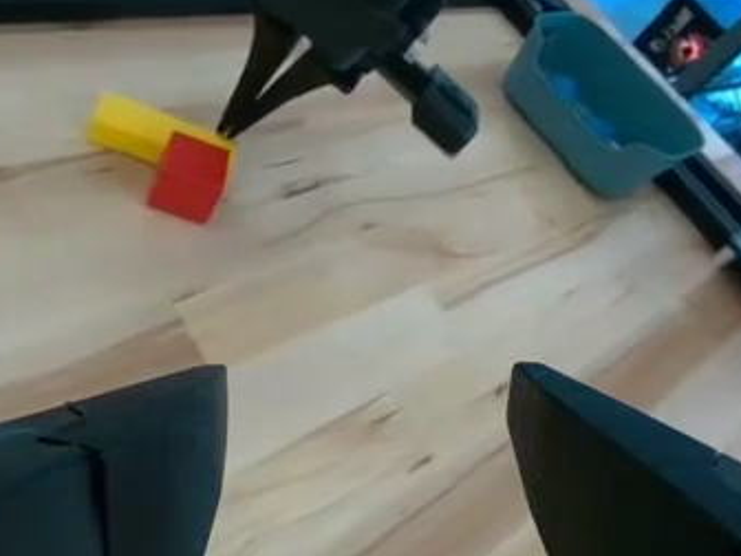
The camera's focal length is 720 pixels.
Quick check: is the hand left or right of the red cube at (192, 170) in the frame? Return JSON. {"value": "right"}
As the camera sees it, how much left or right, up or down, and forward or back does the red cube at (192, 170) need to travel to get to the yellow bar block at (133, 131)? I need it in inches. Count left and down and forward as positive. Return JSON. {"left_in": 1.3, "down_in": -0.9, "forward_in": 0.6}
